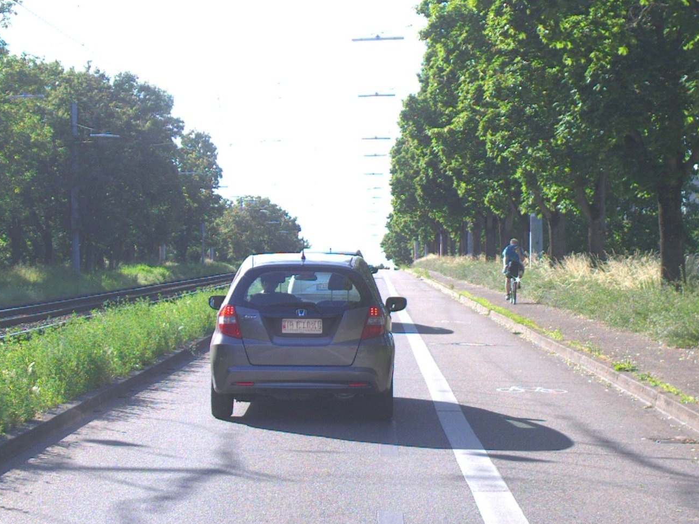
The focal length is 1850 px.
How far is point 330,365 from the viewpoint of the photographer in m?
15.8

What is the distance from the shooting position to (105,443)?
586 inches

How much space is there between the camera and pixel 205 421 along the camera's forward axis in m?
16.3

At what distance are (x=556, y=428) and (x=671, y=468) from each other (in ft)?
9.87

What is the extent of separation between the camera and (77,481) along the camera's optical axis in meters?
12.3

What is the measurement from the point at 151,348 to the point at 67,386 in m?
4.94

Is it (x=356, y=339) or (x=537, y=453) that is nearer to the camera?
(x=537, y=453)

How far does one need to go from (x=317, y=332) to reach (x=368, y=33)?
137 feet

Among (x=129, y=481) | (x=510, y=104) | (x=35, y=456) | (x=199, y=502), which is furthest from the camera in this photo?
(x=510, y=104)

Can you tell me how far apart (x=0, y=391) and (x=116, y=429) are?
1.57 meters

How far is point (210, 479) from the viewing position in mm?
12520

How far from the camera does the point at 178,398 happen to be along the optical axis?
756 inches

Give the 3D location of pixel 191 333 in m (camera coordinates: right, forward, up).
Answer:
(-2.25, 26.38, -1.02)

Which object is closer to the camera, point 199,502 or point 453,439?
point 199,502

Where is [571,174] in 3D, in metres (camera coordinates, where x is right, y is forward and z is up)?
(5.91, 49.65, 2.33)

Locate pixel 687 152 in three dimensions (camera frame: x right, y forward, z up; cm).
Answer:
(670, 3697, 215)

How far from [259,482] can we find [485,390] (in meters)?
8.56

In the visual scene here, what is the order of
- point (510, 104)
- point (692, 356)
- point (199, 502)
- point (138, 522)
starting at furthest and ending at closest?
point (510, 104) > point (692, 356) > point (199, 502) > point (138, 522)

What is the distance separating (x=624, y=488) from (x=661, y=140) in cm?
2615

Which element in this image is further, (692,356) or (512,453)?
(692,356)

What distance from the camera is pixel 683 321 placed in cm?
2915

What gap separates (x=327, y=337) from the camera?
15855 millimetres

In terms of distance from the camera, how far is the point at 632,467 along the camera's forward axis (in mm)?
13523
